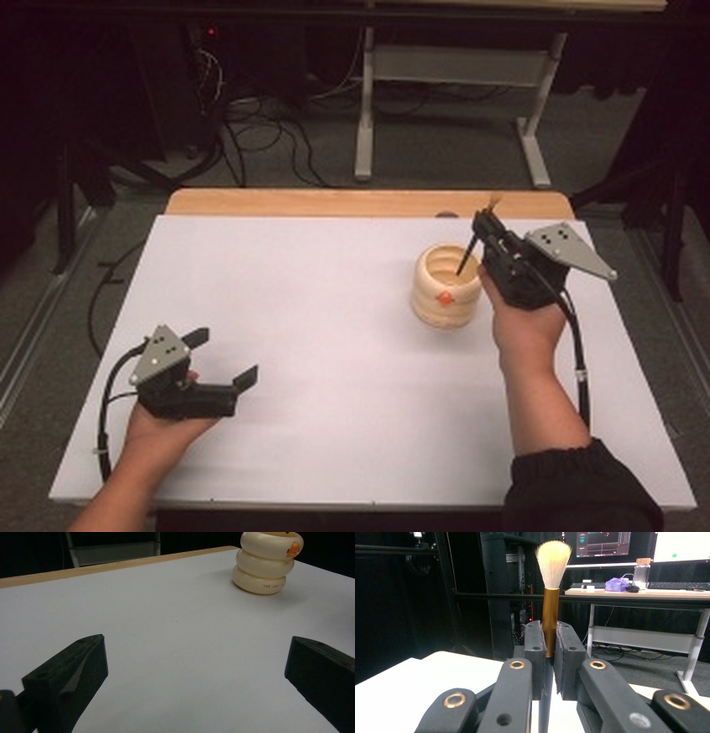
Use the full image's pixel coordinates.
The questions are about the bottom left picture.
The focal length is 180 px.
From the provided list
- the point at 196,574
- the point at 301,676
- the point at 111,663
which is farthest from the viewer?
the point at 196,574

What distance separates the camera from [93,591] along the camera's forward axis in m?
0.309

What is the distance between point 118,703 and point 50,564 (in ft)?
5.240

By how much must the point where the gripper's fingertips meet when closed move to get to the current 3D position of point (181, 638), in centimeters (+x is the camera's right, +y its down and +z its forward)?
(-0.5, 0.2, 12.1)

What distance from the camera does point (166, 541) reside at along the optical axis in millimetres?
1742

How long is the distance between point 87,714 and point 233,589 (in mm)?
317

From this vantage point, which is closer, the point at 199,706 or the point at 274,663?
the point at 199,706

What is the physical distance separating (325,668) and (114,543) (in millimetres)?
1807

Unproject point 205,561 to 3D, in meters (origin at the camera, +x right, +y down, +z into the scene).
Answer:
(0.076, -0.189, 0.478)

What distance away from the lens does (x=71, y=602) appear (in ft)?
0.910

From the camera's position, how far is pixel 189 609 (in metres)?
0.288

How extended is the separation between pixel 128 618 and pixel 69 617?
0.262ft

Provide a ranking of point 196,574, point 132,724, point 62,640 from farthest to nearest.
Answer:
point 196,574, point 62,640, point 132,724

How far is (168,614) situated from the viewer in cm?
27.3

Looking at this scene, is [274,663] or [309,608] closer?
[274,663]

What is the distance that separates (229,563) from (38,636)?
17.54 inches

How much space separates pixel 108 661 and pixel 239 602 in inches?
9.25

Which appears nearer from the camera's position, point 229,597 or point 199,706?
point 199,706

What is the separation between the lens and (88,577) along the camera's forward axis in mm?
349

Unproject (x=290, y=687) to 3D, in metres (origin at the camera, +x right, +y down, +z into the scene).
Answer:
(0.120, 0.058, 0.190)

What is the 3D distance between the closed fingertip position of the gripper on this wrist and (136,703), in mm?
89

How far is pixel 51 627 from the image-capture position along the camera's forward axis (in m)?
0.230

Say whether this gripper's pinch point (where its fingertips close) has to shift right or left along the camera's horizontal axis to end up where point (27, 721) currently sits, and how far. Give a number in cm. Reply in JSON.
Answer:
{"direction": "left", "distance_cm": 5.3}

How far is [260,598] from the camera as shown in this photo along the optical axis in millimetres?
333

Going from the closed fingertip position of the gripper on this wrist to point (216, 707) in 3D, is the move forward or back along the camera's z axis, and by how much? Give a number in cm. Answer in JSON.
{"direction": "forward", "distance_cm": 5.3}

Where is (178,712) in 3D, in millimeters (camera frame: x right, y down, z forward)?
(2, 71, 159)

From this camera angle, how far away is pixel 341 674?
64 millimetres
